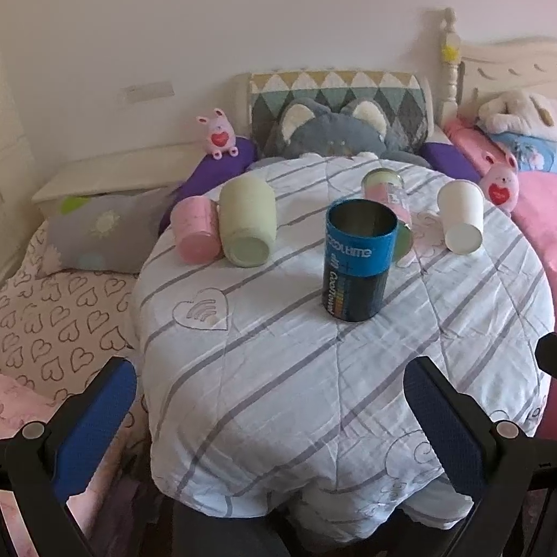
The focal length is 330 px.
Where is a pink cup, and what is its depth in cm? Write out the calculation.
Position in the image: (194, 228)
Opposite edges: (190, 197), (199, 264)
Size in pixels = √((199 − 190)² + (264 − 197)²) = 68 px
True size ≈ 9.0 cm
Depth = focal length × true size ÷ size in pixels = 330 × 9.0 ÷ 68 = 43.7 cm
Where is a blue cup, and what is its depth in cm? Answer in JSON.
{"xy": [359, 266], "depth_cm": 28.3}
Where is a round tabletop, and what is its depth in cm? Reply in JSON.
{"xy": [275, 369], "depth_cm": 29.8}
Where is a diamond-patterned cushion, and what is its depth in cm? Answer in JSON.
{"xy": [337, 90], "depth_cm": 108.4}
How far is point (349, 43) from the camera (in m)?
1.09
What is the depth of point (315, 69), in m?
1.16
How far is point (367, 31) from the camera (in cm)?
104.2
